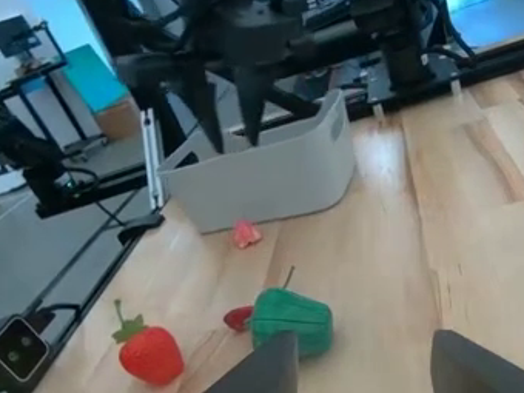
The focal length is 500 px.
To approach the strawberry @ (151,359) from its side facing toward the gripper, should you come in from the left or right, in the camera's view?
right

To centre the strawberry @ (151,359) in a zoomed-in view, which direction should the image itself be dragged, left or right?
right

